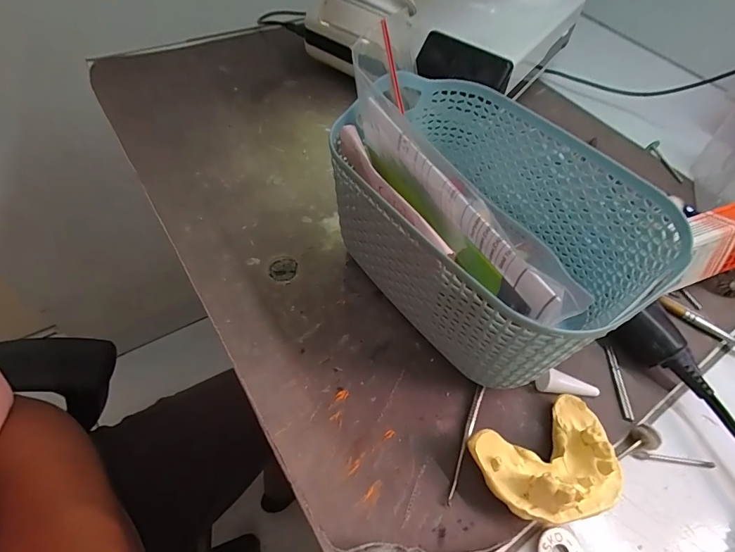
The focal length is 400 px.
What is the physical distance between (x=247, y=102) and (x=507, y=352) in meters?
0.319

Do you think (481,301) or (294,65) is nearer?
(481,301)

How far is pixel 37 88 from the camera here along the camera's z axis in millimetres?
498

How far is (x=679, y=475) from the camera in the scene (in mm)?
207

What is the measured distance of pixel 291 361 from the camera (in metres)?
0.223

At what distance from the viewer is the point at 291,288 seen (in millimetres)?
252

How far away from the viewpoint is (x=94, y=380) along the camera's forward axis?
0.454 m

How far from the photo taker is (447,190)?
0.177 m

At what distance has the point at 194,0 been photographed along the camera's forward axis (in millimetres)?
295

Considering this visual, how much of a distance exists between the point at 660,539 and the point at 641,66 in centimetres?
64.9

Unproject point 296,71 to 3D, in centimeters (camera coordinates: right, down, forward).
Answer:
(-6.8, -19.6, 38.0)

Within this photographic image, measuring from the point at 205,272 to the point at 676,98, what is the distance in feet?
1.386

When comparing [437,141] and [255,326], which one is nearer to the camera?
[255,326]

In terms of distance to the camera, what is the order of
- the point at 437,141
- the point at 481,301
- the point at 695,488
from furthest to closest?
1. the point at 437,141
2. the point at 695,488
3. the point at 481,301

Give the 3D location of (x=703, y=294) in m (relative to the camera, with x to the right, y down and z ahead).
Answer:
(0.230, 0.013, 0.272)

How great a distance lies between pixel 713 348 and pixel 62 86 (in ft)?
2.282

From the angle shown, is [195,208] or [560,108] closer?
[195,208]

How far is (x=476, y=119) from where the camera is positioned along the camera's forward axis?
256 millimetres

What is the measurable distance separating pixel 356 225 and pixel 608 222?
0.140 m

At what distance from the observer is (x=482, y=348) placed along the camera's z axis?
17.9 cm

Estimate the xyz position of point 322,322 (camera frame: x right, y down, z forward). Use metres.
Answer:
(-0.027, 0.028, 0.237)

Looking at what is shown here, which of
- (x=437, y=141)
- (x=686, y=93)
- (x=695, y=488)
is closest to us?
(x=695, y=488)

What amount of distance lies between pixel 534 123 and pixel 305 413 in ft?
0.679
